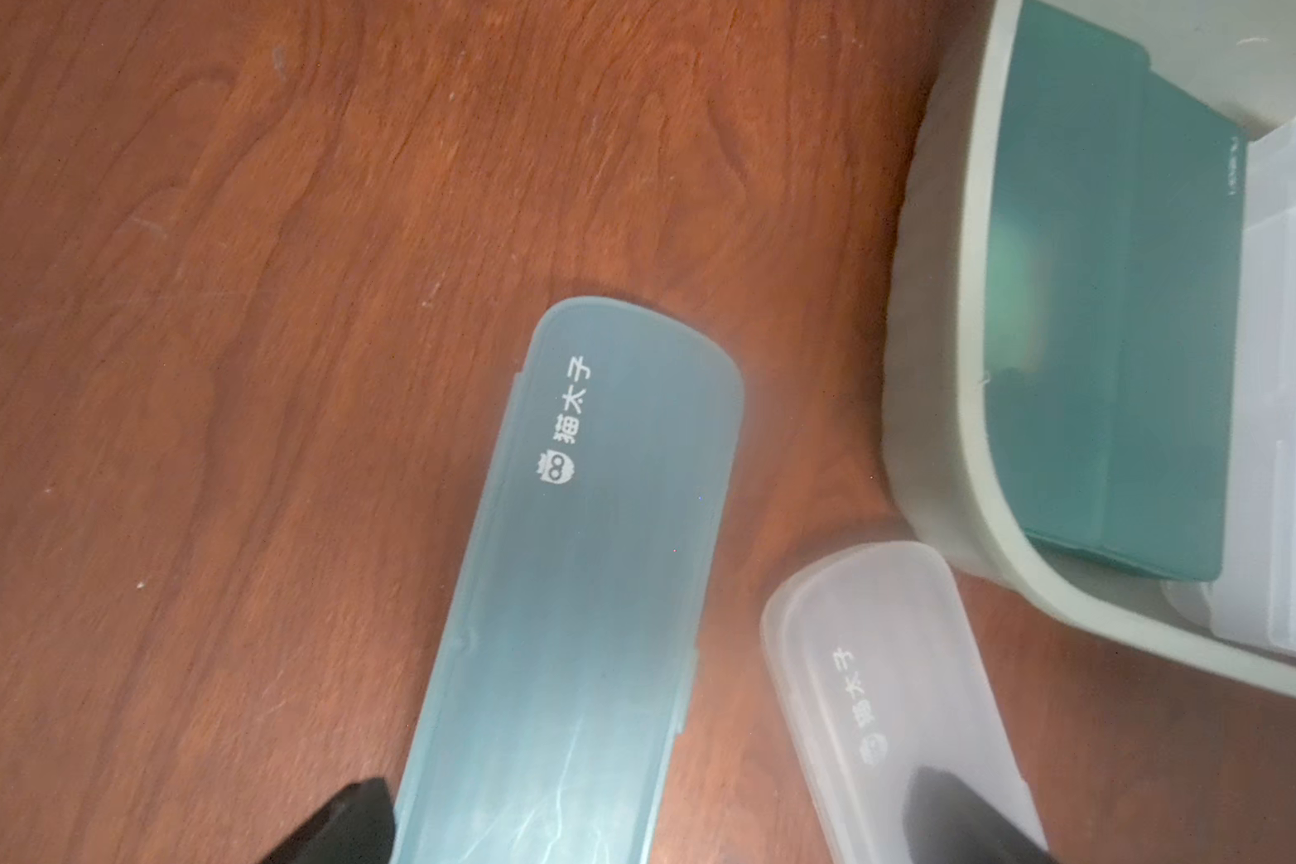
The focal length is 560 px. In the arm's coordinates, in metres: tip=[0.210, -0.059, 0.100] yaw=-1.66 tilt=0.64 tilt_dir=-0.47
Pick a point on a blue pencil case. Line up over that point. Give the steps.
Blue pencil case: pixel (586, 613)
Where the gripper would land: (586, 686)
Gap right in the image ≈ -0.001 m
Gap up in the image ≈ 0.021 m
Image right, in the arm's axes = (cos(yaw), sin(yaw)) = (cos(-1.66), sin(-1.66)) = (-0.089, -0.996)
Image up, in the arm's axes = (-sin(yaw), cos(yaw)) = (0.996, -0.089)
Move = gap right · image right + gap up · image up = -0.001 · (-0.089, -0.996) + 0.021 · (0.996, -0.089) = (0.021, -0.001) m
Goal = tip + move = (0.210, -0.059) + (0.021, -0.001) = (0.231, -0.060) m
Length of the move = √(0.021² + (-0.001)²) = 0.021 m
Lined up to begin with (within 0.02 m)? 0.021 ≥ 0.02, so no
